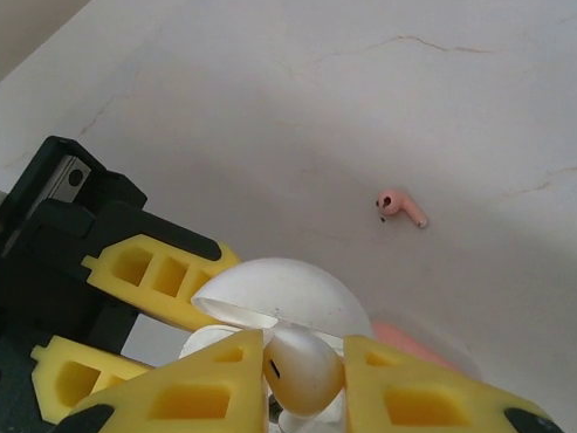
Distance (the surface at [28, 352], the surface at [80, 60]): 44.8 centimetres
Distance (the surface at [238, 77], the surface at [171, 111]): 6.5 centimetres
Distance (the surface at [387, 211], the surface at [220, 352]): 19.1 centimetres
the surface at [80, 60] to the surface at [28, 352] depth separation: 36.5 centimetres
